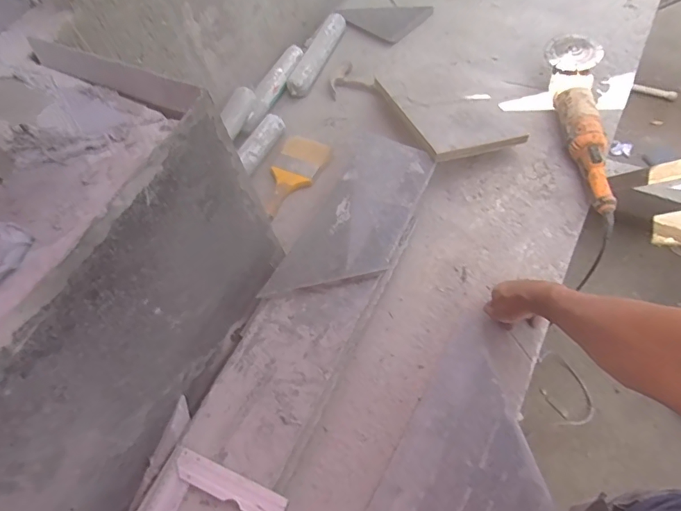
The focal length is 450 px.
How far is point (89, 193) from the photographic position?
1.483ft

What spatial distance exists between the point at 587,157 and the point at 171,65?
2.568 feet

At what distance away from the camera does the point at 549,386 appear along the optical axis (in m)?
1.394

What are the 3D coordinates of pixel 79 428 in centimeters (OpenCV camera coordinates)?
(-28.5, 18.8, 49.2)

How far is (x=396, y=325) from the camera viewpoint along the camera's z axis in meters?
0.760

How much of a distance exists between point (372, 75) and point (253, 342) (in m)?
0.693

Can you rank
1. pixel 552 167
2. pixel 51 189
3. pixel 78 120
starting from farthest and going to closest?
pixel 552 167, pixel 78 120, pixel 51 189

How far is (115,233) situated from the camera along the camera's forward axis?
1.436 feet

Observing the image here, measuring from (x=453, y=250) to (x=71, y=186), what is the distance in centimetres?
60.1

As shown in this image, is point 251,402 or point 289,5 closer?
point 251,402

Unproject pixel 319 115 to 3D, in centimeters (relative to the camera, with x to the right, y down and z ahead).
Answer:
(-4.8, -32.5, 104.6)

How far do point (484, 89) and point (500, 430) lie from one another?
707 millimetres

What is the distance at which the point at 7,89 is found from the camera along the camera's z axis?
0.393 metres

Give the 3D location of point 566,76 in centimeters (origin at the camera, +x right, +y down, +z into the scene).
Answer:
(45.9, -36.4, 91.1)

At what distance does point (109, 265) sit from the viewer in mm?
445

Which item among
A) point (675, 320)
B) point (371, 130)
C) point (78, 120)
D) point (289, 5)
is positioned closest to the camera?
point (675, 320)

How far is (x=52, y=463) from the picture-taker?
476 mm

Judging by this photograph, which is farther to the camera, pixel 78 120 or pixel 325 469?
pixel 325 469

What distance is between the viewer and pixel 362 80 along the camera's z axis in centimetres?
103.7

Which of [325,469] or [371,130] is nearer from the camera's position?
[325,469]

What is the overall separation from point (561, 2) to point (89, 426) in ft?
4.382

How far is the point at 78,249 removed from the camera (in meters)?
0.408

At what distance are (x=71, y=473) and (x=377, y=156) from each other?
2.134 ft
